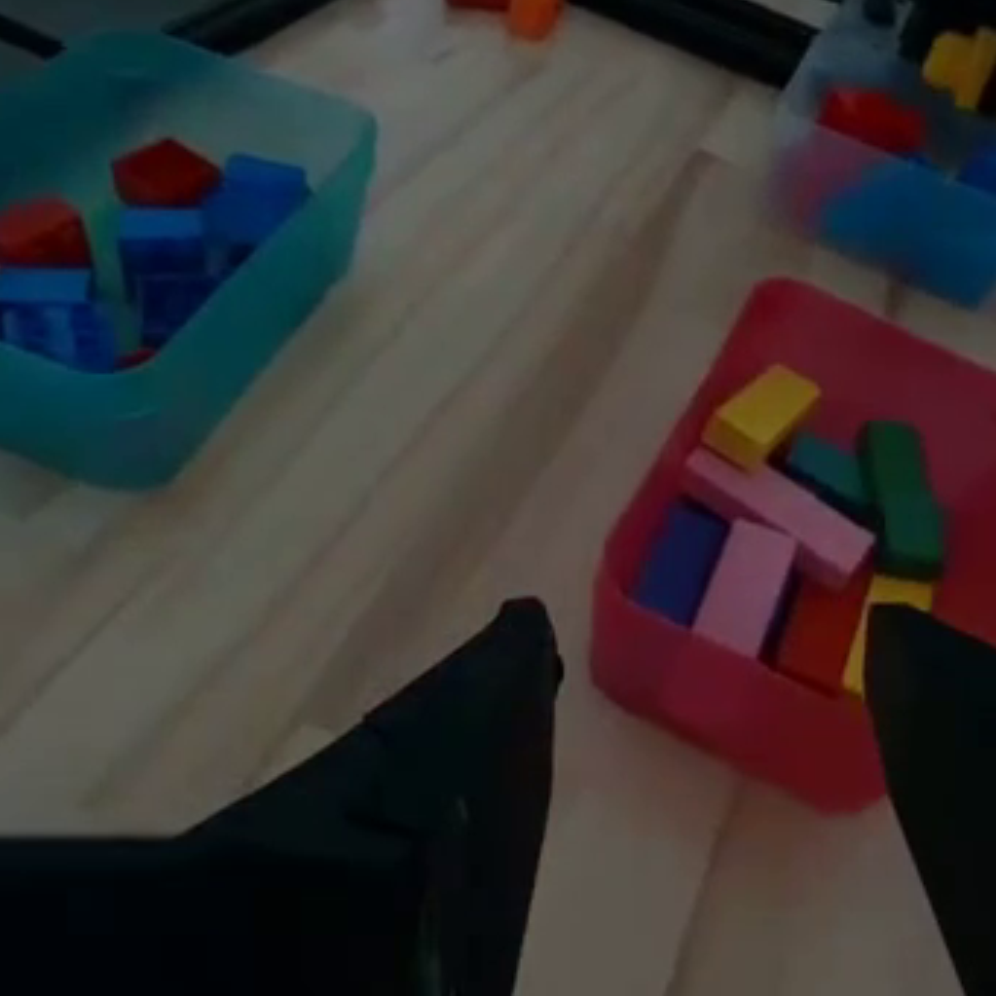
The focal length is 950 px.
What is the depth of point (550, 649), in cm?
9.7
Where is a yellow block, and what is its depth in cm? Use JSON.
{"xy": [760, 416], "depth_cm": 37.3}
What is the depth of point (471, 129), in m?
0.53
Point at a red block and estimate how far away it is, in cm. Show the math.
Location: (165, 173)
Opposite edges: (112, 172), (217, 172)
Size in pixels = 217 - 112 = 105 px
True size ≈ 4.4 cm
Depth = focal length * true size / size in pixels = 950 * 4.4 / 105 = 39.8 cm
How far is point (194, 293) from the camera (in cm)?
37.1
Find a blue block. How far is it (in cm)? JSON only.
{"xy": [682, 556], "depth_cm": 34.5}
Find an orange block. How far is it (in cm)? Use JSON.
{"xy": [533, 13], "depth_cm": 60.4}
